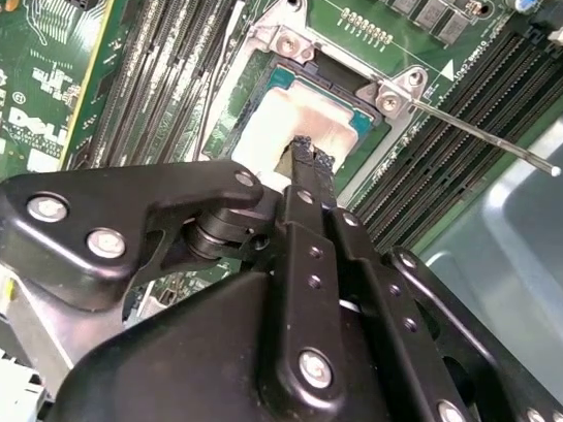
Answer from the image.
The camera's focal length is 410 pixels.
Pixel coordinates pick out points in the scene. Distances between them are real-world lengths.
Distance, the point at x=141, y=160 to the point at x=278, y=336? about 13.6 cm
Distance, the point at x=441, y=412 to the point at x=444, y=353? about 4.2 cm
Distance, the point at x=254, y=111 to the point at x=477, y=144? about 9.7 cm
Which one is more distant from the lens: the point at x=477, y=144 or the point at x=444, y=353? the point at x=477, y=144
